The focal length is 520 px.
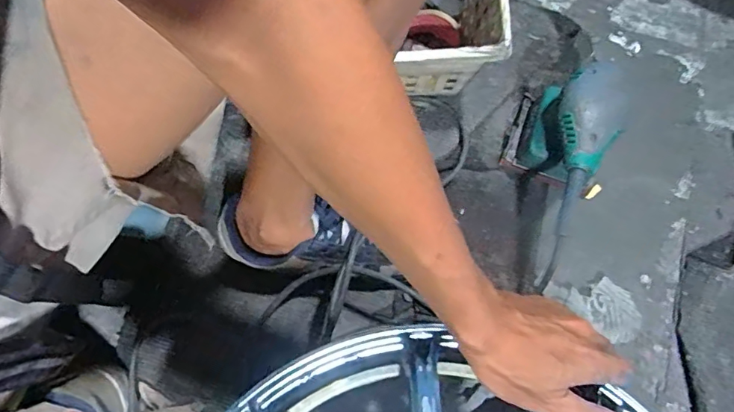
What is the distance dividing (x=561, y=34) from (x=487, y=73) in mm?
108

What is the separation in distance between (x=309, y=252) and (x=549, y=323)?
0.25m

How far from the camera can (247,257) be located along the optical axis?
0.53 meters

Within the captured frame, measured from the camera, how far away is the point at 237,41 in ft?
0.69

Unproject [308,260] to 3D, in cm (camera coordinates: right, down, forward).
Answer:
(-6.0, 5.5, 52.6)

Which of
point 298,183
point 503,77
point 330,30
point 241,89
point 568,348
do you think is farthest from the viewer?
point 503,77

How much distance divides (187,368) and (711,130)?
68.7 centimetres

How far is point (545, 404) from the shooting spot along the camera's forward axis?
1.150 feet

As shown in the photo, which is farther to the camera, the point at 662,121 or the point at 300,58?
the point at 662,121

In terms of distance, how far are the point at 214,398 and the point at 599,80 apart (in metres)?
0.53

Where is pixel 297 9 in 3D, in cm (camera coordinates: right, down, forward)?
(-2.7, -7.6, 20.1)

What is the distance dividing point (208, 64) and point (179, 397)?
45.6cm

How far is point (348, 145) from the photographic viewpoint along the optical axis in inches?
9.39

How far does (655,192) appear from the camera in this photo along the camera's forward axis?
24.50 inches

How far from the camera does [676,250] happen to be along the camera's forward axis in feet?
1.99

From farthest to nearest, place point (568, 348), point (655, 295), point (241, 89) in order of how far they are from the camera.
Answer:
point (655, 295) > point (568, 348) > point (241, 89)

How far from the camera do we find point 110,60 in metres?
0.29

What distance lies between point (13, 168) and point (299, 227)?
0.24m

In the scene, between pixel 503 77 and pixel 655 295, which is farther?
pixel 503 77

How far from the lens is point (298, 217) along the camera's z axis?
0.50 m

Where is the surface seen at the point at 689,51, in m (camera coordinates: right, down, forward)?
(0.415, -0.199, 0.667)

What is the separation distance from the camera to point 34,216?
345mm

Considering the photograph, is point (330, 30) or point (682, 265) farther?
point (682, 265)
